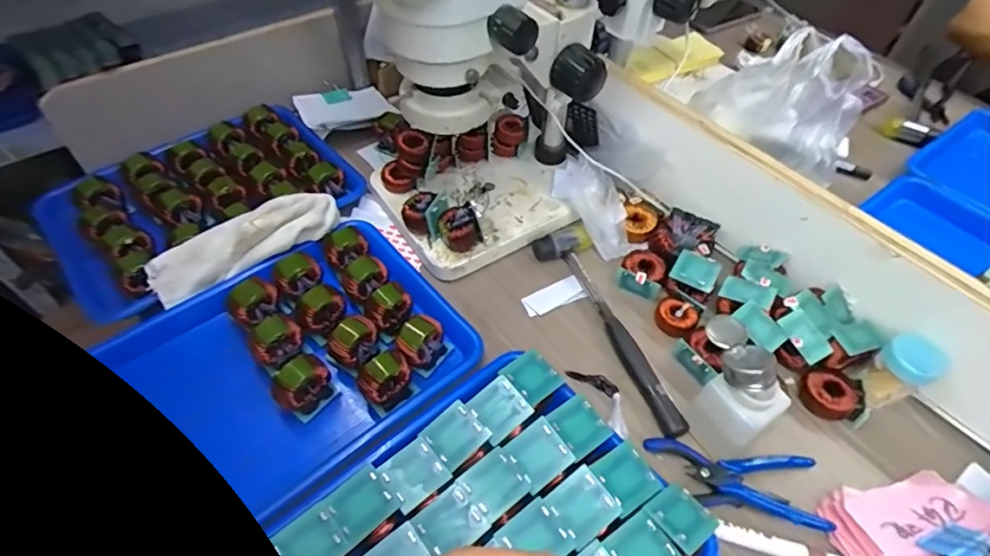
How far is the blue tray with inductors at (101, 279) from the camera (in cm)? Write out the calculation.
Edge pixels: (62, 272), (323, 139)
True size ≈ 35.9 cm
Size in pixels = √((323 - 62)² + (272 - 139)²) = 293 px
Focal length ≈ 520 px
Distance = focal length × true size / size in pixels = 520 × 35.9 / 293 = 63.7 cm
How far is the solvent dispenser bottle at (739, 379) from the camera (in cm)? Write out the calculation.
Edge pixels: (729, 315), (729, 457)
True size ≈ 12.4 cm
Size in pixels = 457 - 315 = 142 px
Distance = focal length × true size / size in pixels = 520 × 12.4 / 142 = 45.4 cm
